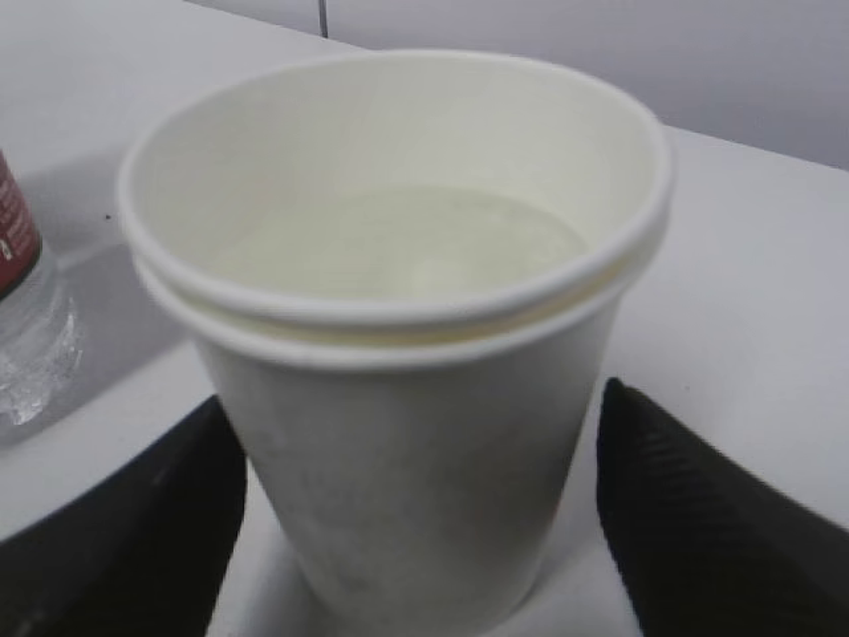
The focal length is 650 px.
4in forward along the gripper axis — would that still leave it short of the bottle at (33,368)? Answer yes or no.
No

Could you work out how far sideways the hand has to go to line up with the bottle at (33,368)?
3.9in left

